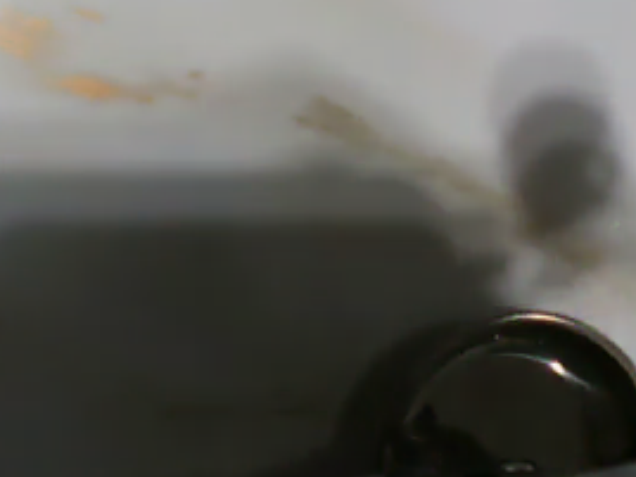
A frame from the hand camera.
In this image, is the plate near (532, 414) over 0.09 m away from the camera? Yes.
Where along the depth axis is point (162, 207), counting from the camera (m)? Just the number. 0.199
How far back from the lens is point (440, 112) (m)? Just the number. 0.214
